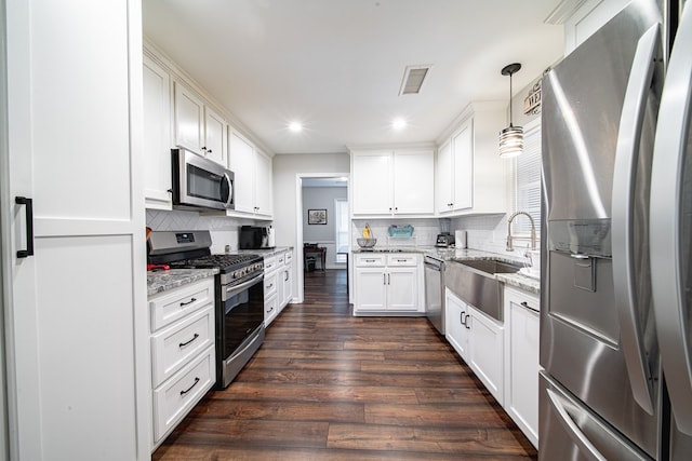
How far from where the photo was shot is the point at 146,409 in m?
1.11

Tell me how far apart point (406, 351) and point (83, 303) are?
2.38 meters

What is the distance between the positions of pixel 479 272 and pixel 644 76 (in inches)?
58.7

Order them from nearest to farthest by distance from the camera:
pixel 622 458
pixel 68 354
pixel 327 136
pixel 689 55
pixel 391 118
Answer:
pixel 689 55
pixel 622 458
pixel 68 354
pixel 391 118
pixel 327 136

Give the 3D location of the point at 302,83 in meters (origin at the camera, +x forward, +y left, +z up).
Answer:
(2.17, 0.37, 1.25)

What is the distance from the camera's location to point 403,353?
2.44 m

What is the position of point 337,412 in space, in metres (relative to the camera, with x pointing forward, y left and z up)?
(1.68, 0.05, -1.20)

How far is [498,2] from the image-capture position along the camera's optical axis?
1.42m

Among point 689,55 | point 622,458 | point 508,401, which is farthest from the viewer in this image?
point 508,401

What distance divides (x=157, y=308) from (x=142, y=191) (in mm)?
621

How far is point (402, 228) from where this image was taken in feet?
13.4

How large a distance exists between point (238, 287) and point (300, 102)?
5.95 feet

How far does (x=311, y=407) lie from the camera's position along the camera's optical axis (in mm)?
1727

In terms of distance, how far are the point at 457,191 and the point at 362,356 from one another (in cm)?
214

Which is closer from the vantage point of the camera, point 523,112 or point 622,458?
point 622,458

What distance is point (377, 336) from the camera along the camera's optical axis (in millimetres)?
2844

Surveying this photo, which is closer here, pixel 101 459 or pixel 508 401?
pixel 101 459

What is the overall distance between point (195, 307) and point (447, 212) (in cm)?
299

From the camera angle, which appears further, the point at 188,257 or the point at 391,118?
the point at 391,118

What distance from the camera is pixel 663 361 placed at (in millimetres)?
504

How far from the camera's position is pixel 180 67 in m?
1.95

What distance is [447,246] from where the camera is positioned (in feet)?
12.1

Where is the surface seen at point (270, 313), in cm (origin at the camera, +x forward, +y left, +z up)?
(312, 91, -101)
